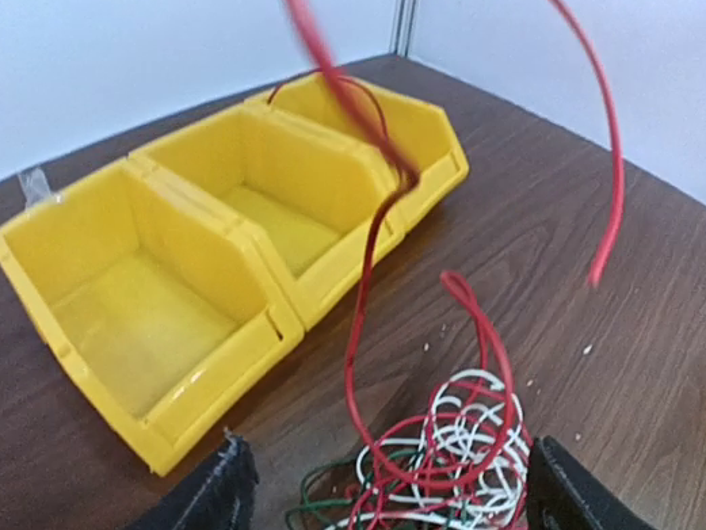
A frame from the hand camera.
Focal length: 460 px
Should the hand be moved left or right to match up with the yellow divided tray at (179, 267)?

left

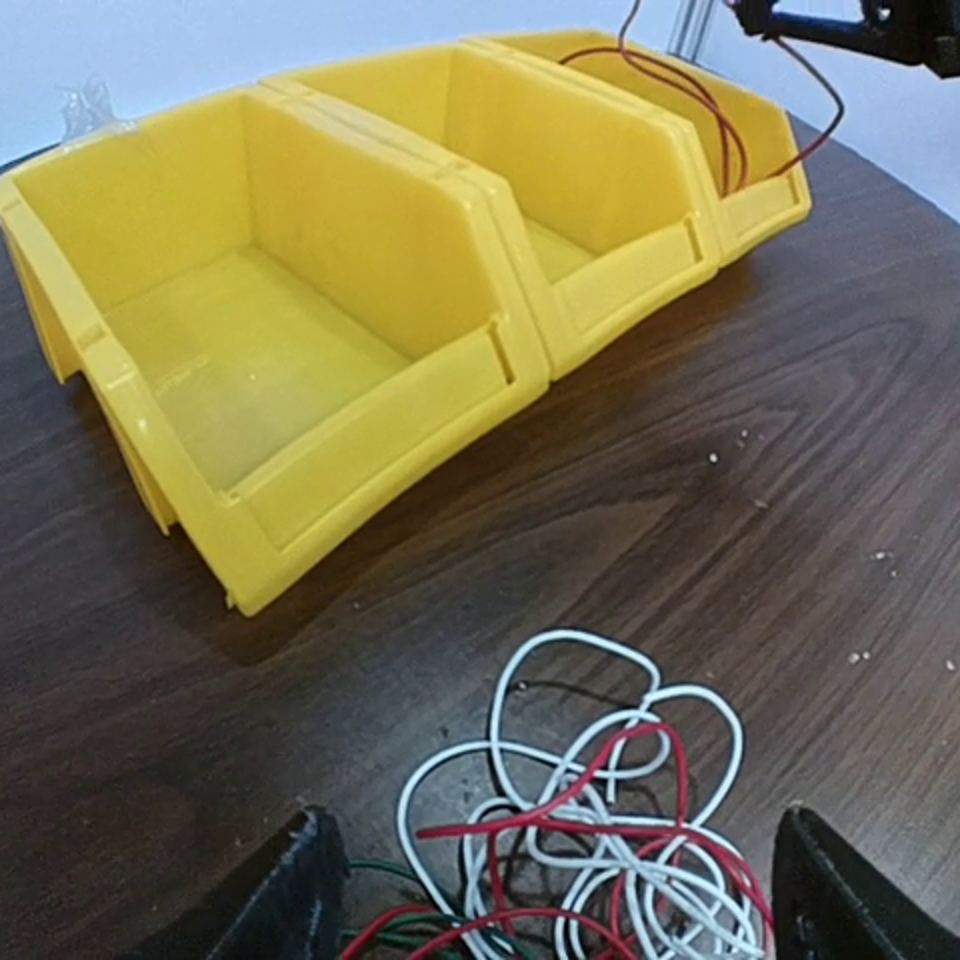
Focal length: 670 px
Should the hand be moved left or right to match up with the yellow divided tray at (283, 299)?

left

